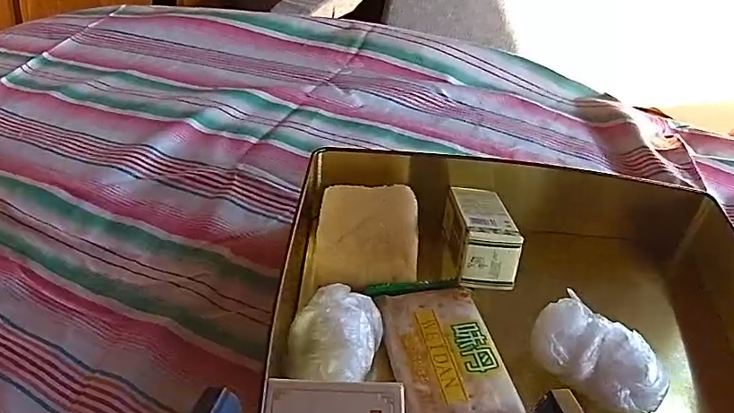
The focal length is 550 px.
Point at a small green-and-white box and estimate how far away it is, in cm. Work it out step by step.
Location: (483, 237)
Edges: (458, 238), (523, 238)
Span in pixels = 523 - 458 = 65 px
Physical span: about 3.5 cm
Depth = focal length * physical span / span in pixels = 550 * 3.5 / 65 = 29.6 cm
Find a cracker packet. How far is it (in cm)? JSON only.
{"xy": [452, 368], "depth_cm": 24.8}
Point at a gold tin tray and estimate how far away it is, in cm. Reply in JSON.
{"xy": [729, 251], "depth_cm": 31.1}
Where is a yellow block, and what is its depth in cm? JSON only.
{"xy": [367, 233], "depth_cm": 29.3}
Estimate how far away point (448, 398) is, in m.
0.24
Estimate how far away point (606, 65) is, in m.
0.95
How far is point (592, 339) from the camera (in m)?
0.25
